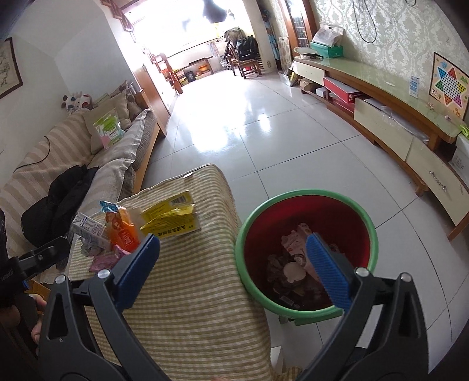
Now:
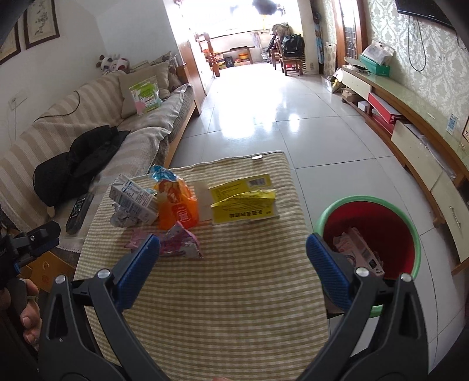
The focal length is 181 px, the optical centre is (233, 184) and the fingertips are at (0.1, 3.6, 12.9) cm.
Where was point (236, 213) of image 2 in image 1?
[163, 232]
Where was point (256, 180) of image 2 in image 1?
[178, 198]
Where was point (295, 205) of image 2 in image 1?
[216, 216]
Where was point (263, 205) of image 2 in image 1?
[186, 220]
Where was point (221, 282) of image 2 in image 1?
[157, 293]
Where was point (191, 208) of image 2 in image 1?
[132, 232]
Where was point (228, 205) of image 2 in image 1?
[154, 225]
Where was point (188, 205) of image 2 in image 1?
[130, 230]
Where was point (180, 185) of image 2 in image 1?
[121, 214]
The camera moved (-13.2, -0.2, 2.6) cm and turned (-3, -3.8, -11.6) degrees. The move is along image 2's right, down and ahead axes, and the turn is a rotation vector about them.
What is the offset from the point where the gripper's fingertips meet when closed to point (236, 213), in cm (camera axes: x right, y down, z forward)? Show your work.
In image 1: (163, 232)
Lens distortion: too large to triangulate
Depth ~ 30.8 cm
Right of the camera ~ 0.5 cm
Down from the camera ~ 5.1 cm
From the fingertips = (right, down, depth) - fingertips = (0.5, 5.1, 30.8) - (0.1, 3.6, 12.9) = (0.4, 1.5, 17.9) cm
If I closed now, would that point be between the fingertips? no
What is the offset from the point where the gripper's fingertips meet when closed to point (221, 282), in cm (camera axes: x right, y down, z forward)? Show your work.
In image 1: (157, 293)
Lens distortion: too large to triangulate
Depth ~ 24.9 cm
Right of the camera ~ -1.9 cm
Down from the camera ~ 15.3 cm
From the fingertips = (right, down, depth) - fingertips = (-1.9, 15.3, 24.9) - (0.1, 3.6, 12.9) = (-2.0, 11.7, 12.0) cm
If I closed now, would that point be between the fingertips? no
